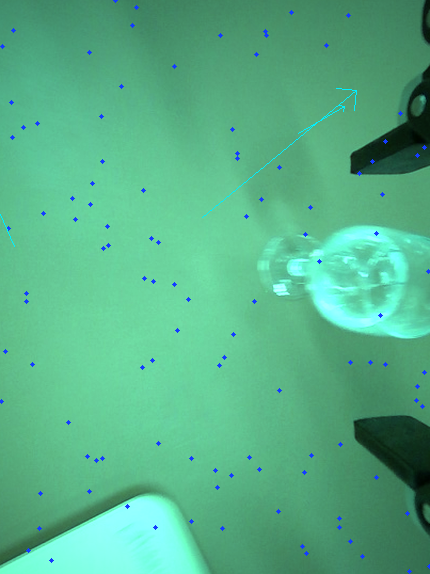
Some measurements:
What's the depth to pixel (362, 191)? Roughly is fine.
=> 0.45 meters
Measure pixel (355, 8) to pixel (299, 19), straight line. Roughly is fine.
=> 0.06 meters
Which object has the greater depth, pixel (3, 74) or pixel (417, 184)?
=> pixel (417, 184)
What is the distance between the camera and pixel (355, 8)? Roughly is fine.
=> 0.42 meters
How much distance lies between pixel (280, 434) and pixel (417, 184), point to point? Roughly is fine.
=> 0.32 meters
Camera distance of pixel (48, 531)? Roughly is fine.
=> 0.43 meters
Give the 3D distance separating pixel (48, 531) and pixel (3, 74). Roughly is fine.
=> 0.46 meters
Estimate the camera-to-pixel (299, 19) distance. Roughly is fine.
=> 0.41 meters
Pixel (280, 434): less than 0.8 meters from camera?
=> yes
